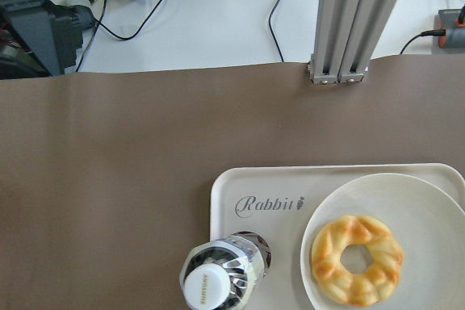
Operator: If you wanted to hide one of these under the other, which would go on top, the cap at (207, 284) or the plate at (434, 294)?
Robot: The plate
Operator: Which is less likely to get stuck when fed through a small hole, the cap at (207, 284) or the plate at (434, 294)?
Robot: The cap
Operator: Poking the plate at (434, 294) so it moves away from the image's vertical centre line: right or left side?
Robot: Left
